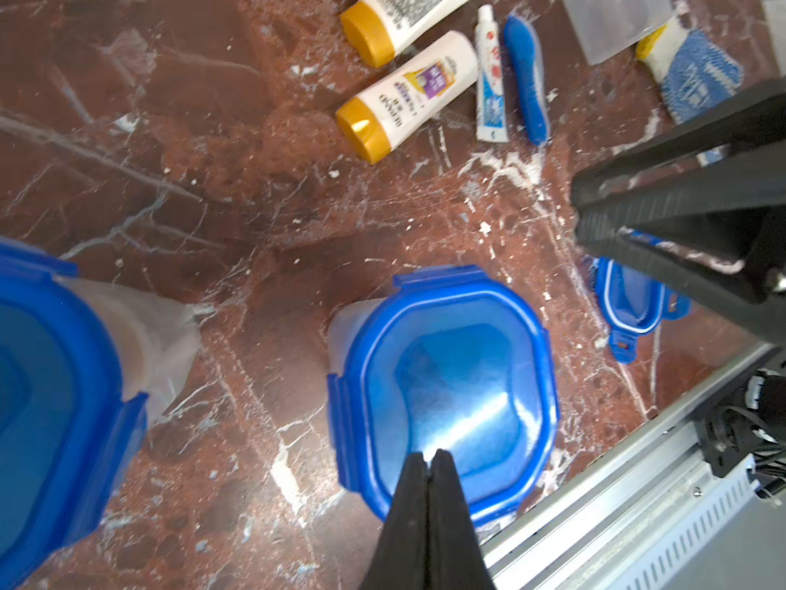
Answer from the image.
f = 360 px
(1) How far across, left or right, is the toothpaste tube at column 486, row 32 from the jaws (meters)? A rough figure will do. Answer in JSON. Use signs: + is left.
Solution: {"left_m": -0.05}
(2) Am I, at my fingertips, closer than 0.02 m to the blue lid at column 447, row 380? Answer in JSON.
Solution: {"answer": false}
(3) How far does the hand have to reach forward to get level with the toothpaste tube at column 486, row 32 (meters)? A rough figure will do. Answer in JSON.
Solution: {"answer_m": 0.29}
